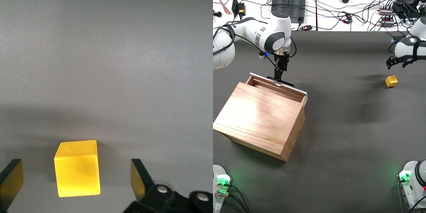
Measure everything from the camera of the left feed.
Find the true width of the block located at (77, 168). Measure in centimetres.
4.9 centimetres
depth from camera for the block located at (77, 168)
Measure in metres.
0.206 metres
